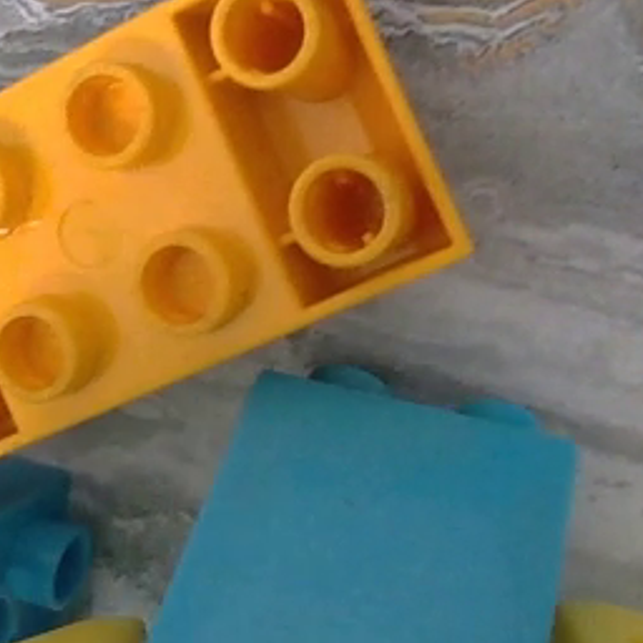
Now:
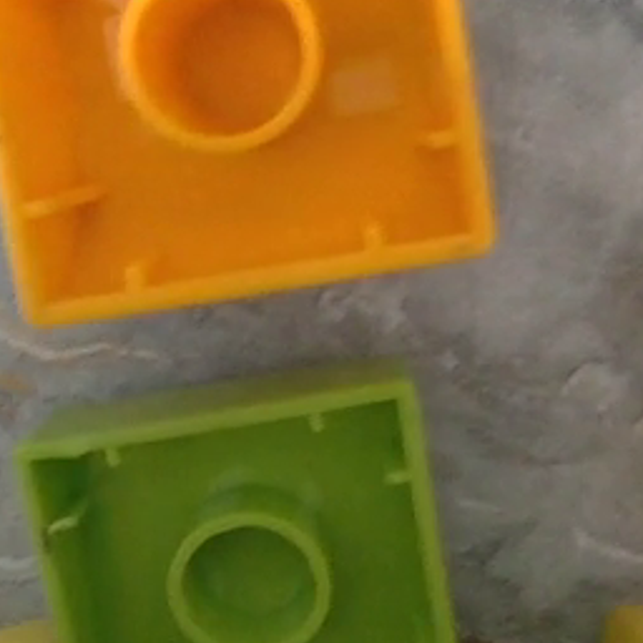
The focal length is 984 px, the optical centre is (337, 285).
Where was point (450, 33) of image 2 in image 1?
moved
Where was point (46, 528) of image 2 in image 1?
moved
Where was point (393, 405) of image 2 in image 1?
moved
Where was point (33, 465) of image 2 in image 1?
moved
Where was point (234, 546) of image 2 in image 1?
moved
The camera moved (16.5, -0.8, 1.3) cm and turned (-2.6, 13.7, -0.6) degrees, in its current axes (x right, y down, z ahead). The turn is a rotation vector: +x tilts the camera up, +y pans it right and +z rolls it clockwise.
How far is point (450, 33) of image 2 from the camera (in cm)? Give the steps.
Match in image 1: it moved, so can't triangulate
Depth ~ 6.2 cm
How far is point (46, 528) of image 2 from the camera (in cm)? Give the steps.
Match in image 1: it moved, so can't triangulate
Depth ~ 7.5 cm
